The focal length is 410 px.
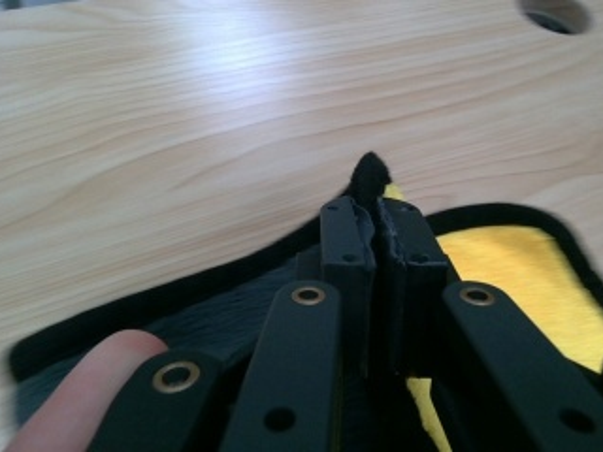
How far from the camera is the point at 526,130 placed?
7.82 inches

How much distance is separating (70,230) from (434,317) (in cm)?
14.1

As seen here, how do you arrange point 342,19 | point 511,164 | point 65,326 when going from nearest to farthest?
1. point 65,326
2. point 511,164
3. point 342,19

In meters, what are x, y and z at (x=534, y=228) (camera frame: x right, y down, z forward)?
(0.100, 0.001, 0.169)

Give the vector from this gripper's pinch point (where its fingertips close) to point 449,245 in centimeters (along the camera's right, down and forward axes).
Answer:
(4.4, 0.6, 5.3)

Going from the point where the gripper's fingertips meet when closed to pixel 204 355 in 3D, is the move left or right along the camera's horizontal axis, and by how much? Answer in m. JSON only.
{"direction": "left", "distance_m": 0.031}

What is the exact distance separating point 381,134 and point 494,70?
87 millimetres

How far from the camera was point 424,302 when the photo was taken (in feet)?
0.259

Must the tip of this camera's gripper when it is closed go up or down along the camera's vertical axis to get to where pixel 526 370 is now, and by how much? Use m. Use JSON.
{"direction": "down", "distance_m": 0.018}

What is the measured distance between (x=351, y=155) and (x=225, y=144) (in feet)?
0.187

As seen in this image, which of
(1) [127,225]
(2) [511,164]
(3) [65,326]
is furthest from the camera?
(2) [511,164]

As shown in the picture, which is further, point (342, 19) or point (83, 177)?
point (342, 19)

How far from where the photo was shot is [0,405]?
0.130m

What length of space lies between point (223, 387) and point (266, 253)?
0.099 meters

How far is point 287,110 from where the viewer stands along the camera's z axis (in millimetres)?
199

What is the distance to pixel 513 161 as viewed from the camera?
188mm

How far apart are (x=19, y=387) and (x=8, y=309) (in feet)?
0.091

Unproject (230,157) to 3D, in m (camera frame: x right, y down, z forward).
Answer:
(-0.031, -0.030, 0.182)

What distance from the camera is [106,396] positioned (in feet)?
0.223

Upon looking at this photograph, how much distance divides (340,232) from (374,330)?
23mm

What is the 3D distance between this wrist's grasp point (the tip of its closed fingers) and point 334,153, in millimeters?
83

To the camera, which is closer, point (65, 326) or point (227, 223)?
point (65, 326)

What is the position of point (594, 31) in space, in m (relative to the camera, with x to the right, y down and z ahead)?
(0.185, -0.123, 0.245)

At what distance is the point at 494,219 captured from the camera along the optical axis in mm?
171

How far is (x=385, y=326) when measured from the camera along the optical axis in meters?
0.087

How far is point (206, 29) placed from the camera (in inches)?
8.94

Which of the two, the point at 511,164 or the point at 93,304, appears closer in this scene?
the point at 93,304
